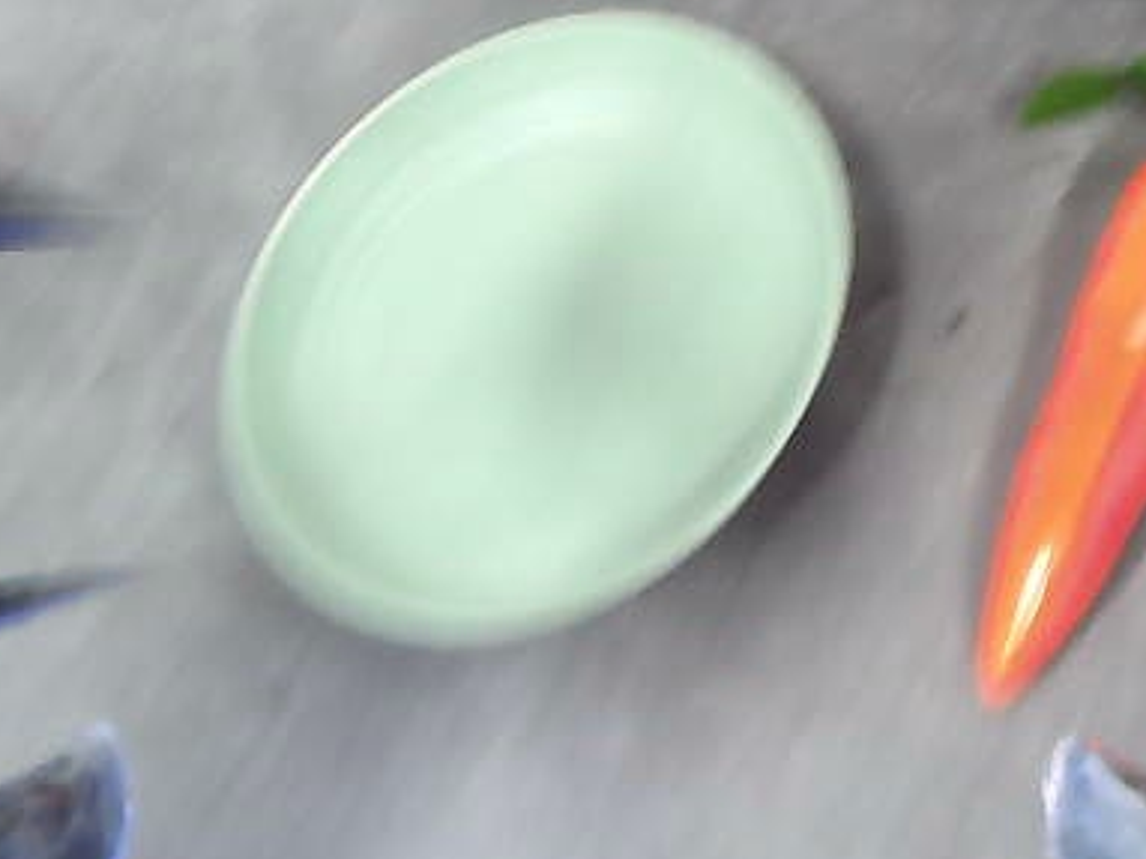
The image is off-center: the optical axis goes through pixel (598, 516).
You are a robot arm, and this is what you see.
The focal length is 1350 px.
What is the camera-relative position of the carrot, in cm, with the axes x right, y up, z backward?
(12.5, 2.7, -31.9)

